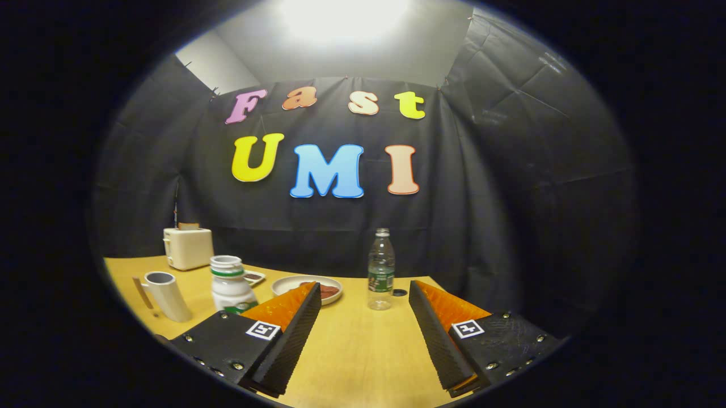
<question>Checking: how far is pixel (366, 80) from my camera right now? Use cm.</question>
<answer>92.7 cm</answer>
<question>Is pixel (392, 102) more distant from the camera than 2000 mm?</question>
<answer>no</answer>
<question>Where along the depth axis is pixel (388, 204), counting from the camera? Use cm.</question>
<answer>88.5 cm</answer>
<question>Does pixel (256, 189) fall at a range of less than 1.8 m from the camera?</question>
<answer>yes</answer>
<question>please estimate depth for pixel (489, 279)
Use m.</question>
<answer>0.620 m</answer>
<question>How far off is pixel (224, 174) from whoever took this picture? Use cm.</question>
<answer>83.8 cm</answer>
